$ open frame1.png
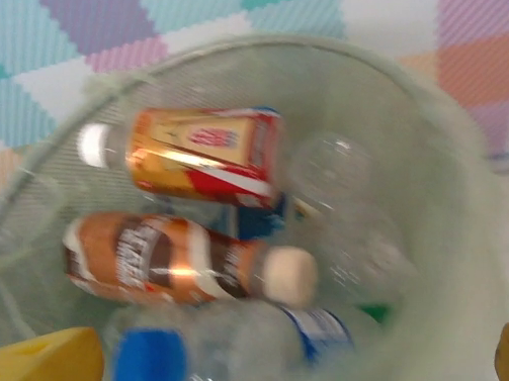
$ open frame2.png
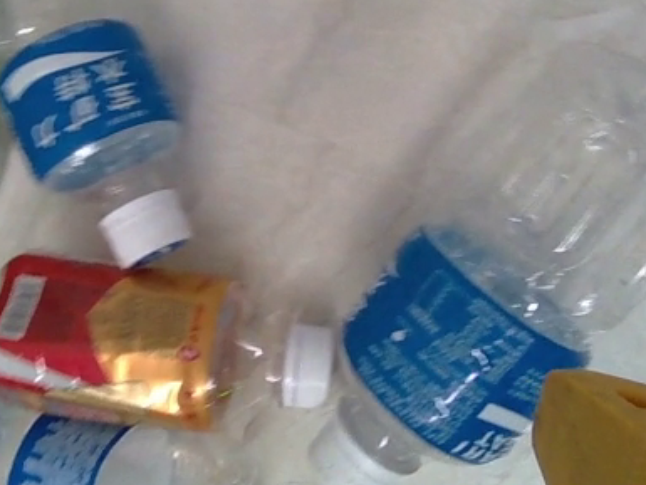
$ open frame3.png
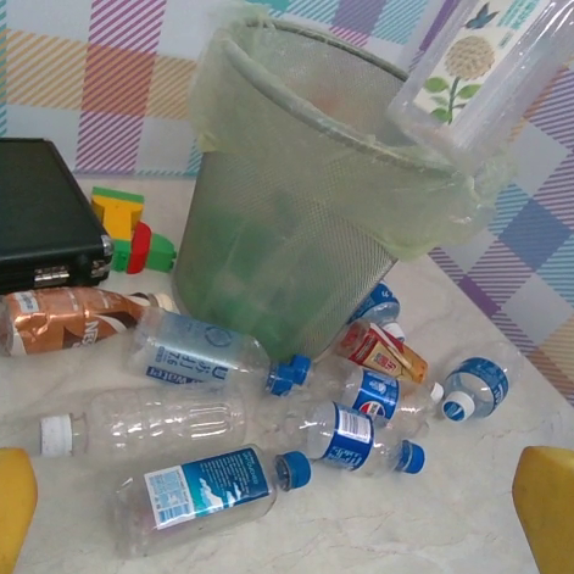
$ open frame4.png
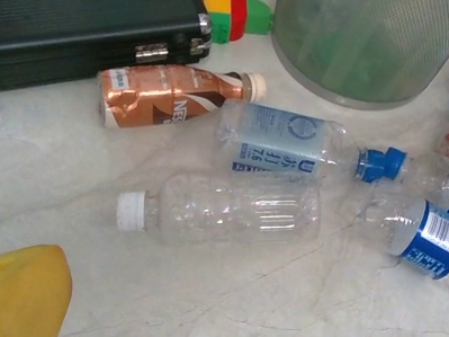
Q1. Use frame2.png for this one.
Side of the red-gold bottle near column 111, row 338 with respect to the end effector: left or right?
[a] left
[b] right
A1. [a]

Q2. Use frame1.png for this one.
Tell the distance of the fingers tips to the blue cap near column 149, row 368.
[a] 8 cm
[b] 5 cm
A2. [a]

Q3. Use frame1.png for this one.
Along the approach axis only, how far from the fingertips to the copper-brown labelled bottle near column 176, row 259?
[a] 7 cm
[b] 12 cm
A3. [b]

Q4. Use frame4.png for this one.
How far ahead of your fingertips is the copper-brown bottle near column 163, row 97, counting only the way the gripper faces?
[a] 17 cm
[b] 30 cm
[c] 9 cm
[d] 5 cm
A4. [b]

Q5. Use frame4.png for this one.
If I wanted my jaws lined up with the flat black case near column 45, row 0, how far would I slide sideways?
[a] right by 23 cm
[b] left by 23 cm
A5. [b]

